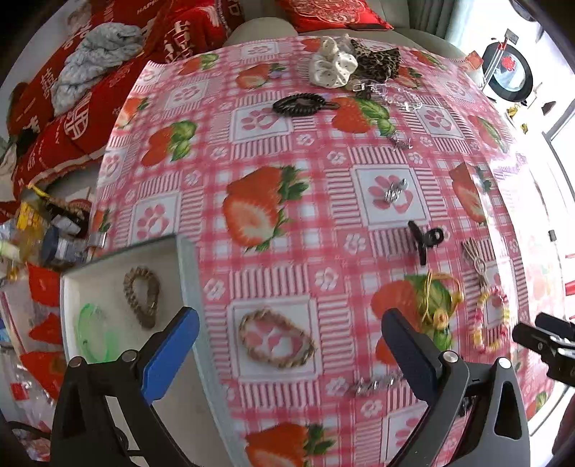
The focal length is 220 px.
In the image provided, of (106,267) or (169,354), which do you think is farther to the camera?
(106,267)

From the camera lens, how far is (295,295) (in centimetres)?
18.0

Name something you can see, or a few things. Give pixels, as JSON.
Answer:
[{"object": "green bangle", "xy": [94, 332]}, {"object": "yellow cord bracelet", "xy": [438, 298]}, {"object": "small silver chain", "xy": [377, 385]}, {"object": "woven ring", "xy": [141, 296]}]

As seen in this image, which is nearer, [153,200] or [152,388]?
[152,388]

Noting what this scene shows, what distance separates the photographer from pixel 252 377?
16.2 centimetres

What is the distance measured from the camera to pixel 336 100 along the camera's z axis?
0.806 ft

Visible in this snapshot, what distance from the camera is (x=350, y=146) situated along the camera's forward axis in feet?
0.722

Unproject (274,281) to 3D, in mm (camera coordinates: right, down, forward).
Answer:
(-13, 30, 185)

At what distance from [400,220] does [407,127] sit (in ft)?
0.460

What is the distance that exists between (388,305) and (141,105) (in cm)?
49.9

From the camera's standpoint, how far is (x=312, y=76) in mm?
245

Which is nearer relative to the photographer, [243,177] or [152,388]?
[152,388]

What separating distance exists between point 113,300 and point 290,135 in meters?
0.272

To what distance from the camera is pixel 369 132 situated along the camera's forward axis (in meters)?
0.225

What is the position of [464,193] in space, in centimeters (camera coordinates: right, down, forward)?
(20.6, -6.2, 19.7)

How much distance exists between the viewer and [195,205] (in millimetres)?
212

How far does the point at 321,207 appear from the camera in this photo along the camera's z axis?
0.659 feet

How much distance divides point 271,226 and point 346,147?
0.399ft
